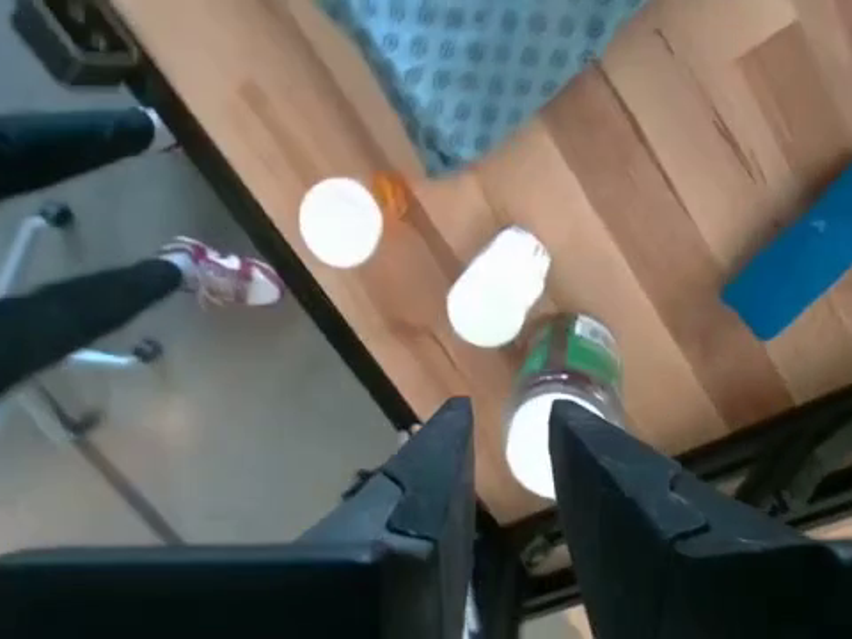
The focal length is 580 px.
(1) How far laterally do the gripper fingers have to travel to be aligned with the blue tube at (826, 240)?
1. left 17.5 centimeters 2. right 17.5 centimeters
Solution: 2.
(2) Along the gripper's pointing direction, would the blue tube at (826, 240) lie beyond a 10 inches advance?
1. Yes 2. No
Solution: 2.
